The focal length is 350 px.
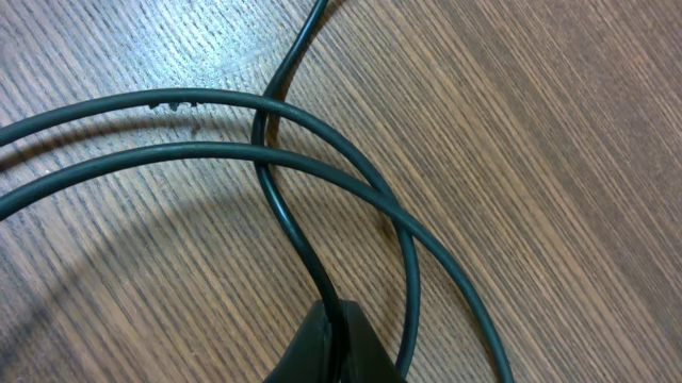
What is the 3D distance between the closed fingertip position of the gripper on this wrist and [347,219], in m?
0.03

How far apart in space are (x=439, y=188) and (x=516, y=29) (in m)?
0.07

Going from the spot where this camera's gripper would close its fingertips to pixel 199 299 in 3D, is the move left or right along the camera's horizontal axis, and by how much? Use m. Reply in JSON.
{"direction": "left", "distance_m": 0.039}

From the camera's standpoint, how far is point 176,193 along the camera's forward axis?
100 millimetres

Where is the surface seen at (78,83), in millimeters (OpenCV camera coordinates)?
(-75, -31, 99)

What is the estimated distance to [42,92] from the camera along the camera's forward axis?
0.319 feet

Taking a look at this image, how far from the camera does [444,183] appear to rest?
11.5cm

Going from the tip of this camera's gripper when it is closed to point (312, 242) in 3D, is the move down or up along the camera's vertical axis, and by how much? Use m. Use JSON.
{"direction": "up", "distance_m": 0.019}

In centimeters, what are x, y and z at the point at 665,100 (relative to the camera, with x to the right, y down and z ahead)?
(12.9, -3.5, 13.4)

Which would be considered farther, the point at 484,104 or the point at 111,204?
the point at 484,104

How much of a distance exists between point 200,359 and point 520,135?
0.411 ft

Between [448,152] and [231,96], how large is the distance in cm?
7.1

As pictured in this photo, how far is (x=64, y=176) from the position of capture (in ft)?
0.30

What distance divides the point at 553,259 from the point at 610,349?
0.04 meters

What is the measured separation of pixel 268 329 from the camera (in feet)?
0.33

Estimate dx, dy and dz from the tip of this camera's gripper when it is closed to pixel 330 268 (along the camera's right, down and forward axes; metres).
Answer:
(-0.002, -0.011, 0.010)

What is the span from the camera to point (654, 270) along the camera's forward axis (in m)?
0.12

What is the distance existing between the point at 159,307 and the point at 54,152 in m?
0.05

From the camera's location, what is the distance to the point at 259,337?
0.10m

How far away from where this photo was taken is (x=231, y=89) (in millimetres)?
107

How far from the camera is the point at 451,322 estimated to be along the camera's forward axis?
0.11m

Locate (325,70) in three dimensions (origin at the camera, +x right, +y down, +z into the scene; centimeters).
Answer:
(-0.4, -3.9, 11.2)

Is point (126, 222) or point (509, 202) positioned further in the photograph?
point (509, 202)

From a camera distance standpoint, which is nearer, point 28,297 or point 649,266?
point 28,297

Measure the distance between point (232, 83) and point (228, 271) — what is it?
0.06 metres
